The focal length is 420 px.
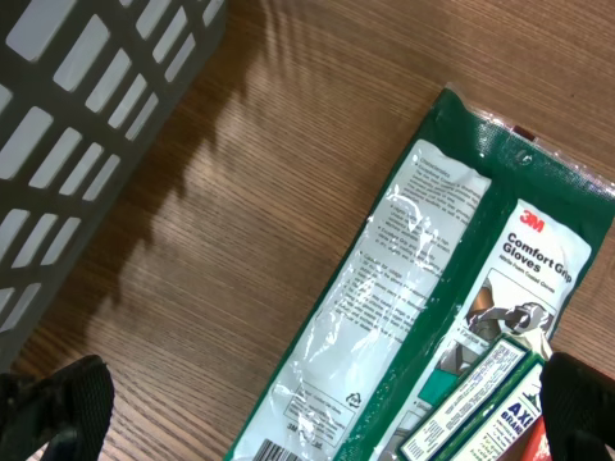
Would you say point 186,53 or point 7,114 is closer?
point 7,114

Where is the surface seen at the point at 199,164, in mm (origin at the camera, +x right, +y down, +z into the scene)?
(-68, -41, 265)

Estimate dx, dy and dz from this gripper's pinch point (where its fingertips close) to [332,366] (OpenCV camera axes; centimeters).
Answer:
(1.0, 4.2, 13.6)

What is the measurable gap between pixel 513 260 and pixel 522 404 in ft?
0.26

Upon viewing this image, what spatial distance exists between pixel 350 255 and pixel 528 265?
0.346 ft

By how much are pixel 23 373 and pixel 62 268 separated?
0.251 feet

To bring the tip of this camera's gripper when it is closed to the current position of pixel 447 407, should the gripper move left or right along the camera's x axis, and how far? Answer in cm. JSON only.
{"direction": "right", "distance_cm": 7.0}

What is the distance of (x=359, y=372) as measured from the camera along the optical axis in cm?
22.9

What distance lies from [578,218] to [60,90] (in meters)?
0.28

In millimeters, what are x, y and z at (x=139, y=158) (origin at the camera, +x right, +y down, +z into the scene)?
(-98, -42, 247)

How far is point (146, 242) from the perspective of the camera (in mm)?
261

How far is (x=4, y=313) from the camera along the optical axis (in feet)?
0.64

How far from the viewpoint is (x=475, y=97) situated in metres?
0.27

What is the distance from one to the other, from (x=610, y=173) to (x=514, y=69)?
0.303 feet

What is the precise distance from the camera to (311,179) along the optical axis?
262mm

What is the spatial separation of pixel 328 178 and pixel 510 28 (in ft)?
0.53

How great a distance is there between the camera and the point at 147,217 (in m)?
0.26

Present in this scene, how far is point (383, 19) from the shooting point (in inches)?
10.74

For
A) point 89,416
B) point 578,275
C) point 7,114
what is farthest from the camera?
point 578,275

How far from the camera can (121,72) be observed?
0.17 metres

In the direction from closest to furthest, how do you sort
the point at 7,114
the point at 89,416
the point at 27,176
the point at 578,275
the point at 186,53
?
the point at 89,416 < the point at 7,114 < the point at 27,176 < the point at 186,53 < the point at 578,275

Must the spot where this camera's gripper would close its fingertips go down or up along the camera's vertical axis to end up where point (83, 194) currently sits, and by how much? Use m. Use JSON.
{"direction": "up", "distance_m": 0.051}

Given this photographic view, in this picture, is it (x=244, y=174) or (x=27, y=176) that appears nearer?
(x=27, y=176)

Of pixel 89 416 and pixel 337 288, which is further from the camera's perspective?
pixel 337 288

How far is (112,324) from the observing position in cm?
25.6

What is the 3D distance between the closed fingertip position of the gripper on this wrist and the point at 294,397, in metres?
0.15

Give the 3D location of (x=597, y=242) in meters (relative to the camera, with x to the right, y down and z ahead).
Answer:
(0.183, 0.008, 0.251)
